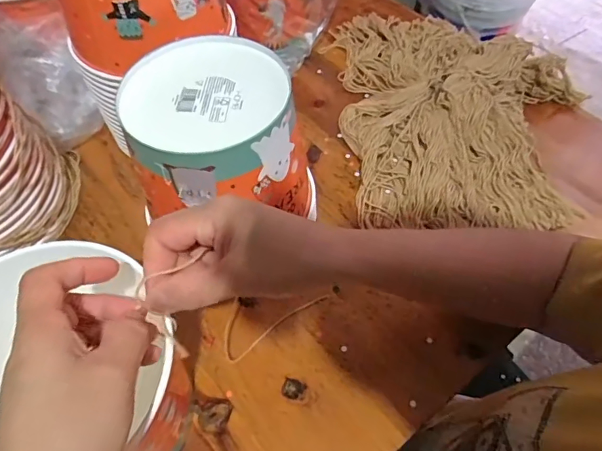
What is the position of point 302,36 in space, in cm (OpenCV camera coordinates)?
(0.2, -24.3, 59.0)

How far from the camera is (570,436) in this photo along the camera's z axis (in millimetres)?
233

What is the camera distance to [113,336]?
0.225 m

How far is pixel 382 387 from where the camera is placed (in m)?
0.386

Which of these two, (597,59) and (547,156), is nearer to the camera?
(547,156)

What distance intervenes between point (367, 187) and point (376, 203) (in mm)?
20

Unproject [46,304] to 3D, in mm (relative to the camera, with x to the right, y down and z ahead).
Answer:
(-123, 38, 222)

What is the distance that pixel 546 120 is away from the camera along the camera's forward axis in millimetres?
555

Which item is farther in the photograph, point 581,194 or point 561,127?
point 561,127

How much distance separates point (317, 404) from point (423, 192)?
0.233m

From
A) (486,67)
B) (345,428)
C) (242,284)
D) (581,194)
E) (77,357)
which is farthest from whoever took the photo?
(486,67)

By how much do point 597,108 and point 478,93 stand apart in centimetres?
129.9

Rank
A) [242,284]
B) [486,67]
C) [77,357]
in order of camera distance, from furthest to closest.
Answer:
1. [486,67]
2. [242,284]
3. [77,357]

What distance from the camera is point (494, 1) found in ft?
4.189

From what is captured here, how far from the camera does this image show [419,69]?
1.851ft

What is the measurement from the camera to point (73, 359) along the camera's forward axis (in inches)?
8.19

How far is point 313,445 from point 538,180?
0.344 metres

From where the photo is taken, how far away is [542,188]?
467 millimetres

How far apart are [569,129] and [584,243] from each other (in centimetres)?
25.6

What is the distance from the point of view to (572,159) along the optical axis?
0.512 meters

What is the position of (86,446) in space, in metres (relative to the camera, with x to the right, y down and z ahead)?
(-0.090, 0.093, 0.192)

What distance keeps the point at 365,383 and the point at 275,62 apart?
0.275 meters
